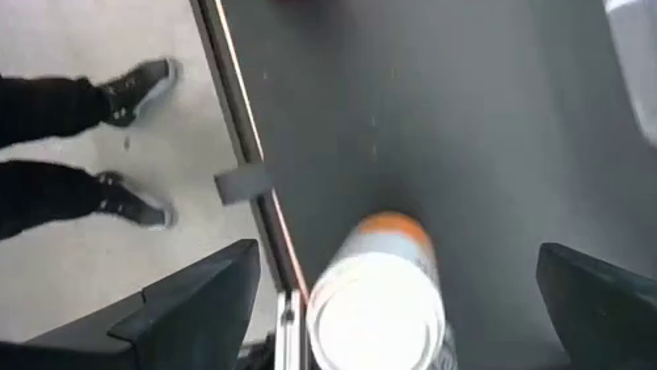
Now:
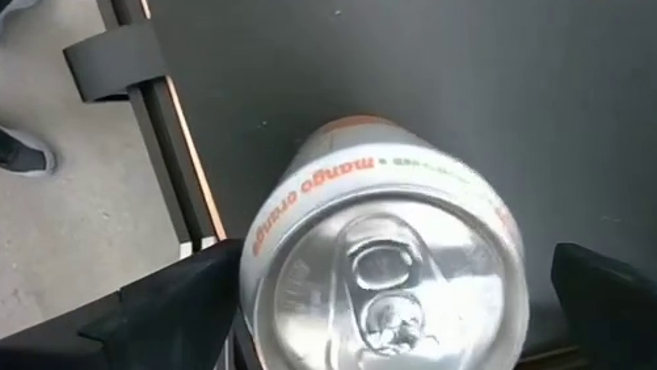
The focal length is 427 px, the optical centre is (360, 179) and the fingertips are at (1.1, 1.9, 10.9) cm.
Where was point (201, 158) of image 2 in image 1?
[290, 235]
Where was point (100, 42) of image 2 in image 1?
[235, 174]
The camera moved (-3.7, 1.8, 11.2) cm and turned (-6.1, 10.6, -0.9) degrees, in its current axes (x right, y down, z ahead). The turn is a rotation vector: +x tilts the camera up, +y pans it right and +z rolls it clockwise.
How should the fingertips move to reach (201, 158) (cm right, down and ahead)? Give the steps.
In image 1: (290, 235)
Lens distortion: small
Corrected for the turn = (290, 235) rotated by (6.1, -10.6, 0.9) degrees = (206, 189)
Parallax in y = 189 - 158 = 31 px
Pixels from centre = 189 - 179 = 10 px
Depth = (focal length * move down - pixels from centre * move ahead) / parallax = (427 * 1.8 - 10 * 11.2) / 31 = (768.6 - 112) / 31 = 656.6 / 31 = 21.2 cm
Right of the camera = (x - centre x) * depth / focal length = (201 - 360) * 21.2 / 427 = -7.9 cm
Down from the camera = (y - centre y) * depth / focal length = (158 - 179) * 21.2 / 427 = -1.0 cm
From the fingertips = (right, down, depth) - fingertips = (-7.9, -1.0, 21.2) - (1.1, 1.9, 10.9) = (-9.0, -2.9, 10.3) cm
Between the fingers? no
